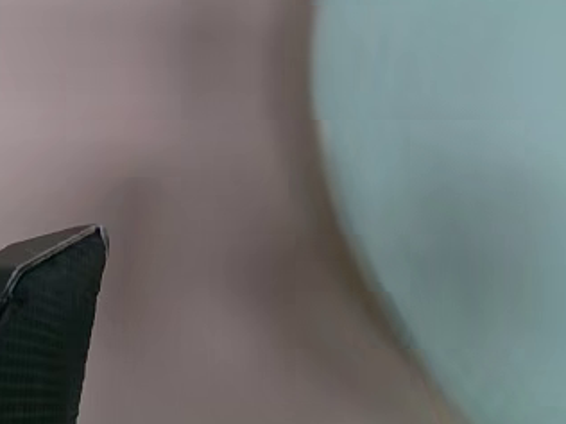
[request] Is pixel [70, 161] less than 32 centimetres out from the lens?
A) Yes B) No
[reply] A)
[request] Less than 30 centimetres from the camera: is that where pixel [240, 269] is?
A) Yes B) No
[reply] A)
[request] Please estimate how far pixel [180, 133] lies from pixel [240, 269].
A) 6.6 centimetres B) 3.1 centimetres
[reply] B)
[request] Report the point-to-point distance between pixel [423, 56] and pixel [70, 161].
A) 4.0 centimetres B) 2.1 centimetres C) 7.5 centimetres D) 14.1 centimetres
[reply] C)
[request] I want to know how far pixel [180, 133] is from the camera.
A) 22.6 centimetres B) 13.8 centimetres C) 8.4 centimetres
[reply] B)
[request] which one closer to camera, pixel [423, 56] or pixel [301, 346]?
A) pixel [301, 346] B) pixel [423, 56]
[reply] A)
